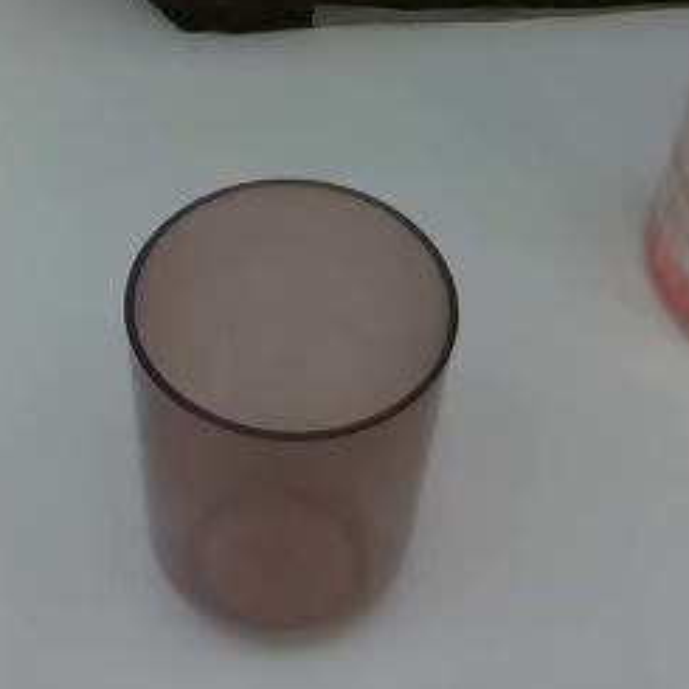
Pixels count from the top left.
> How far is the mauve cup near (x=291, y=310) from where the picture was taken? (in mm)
around 399 mm
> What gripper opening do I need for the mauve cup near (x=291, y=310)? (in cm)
around 6.5 cm
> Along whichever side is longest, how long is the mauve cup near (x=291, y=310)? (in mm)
around 105 mm
